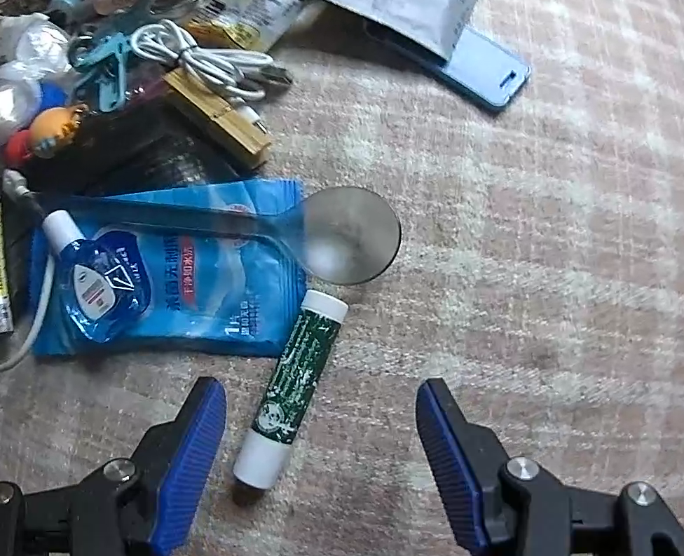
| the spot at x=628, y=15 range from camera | 18.2 cm. |
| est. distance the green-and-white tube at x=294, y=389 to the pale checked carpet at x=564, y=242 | 11.7 cm. |
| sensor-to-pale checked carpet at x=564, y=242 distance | 15.5 cm. |
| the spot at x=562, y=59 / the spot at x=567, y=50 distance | 0.8 cm. |
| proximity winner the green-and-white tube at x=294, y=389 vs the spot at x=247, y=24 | The green-and-white tube at x=294, y=389. |
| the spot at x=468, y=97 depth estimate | 17.1 cm. |
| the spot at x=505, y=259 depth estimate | 15.5 cm. |
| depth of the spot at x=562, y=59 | 17.5 cm. |
